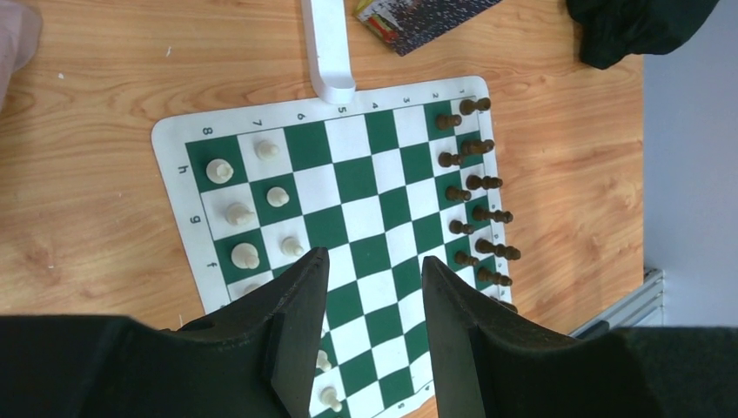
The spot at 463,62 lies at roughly 39.8 cm from the camera.
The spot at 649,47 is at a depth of 47.8 cm.
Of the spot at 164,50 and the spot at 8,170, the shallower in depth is the spot at 8,170.
